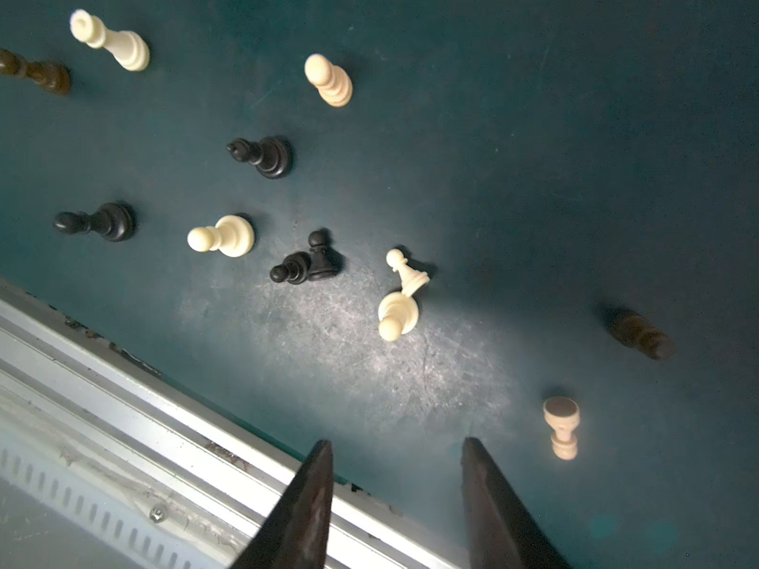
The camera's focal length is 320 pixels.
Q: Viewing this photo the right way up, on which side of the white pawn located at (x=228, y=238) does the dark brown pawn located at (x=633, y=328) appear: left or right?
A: right
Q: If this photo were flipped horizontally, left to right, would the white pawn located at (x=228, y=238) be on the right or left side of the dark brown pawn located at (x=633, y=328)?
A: right
